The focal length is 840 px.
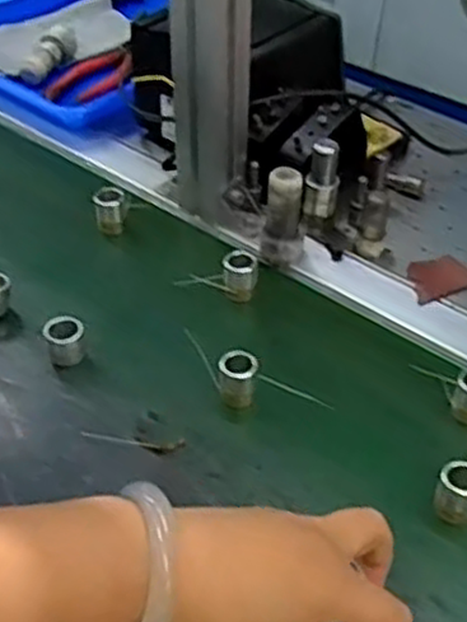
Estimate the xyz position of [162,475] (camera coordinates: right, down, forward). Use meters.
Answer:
(-0.042, 0.098, 0.495)

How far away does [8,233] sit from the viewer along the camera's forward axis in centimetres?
69.2

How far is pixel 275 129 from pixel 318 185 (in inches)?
2.82

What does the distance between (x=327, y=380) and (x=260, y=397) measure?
5.0cm

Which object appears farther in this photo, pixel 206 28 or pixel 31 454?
pixel 206 28

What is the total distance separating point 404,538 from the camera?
1.545 feet

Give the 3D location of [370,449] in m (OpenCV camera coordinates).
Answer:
(0.086, 0.087, 0.522)

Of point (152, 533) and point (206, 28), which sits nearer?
point (152, 533)

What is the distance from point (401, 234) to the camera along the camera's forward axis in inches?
26.48

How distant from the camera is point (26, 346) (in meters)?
0.59

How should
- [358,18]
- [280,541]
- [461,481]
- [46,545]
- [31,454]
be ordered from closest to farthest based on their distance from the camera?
[46,545], [280,541], [461,481], [31,454], [358,18]

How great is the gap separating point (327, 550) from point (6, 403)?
0.882 feet

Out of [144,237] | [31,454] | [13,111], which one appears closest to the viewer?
[31,454]

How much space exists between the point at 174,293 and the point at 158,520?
32.2 centimetres

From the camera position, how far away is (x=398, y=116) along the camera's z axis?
0.80 metres

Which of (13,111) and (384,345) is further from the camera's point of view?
(13,111)

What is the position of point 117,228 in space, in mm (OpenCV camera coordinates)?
(-92, -65, 673)

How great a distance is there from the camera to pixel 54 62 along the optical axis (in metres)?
0.84

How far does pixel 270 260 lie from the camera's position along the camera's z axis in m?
0.64

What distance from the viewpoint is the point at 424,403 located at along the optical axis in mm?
546

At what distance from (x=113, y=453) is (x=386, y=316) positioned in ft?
0.73

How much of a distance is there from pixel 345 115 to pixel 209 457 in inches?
12.17

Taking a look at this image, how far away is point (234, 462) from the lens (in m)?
0.51
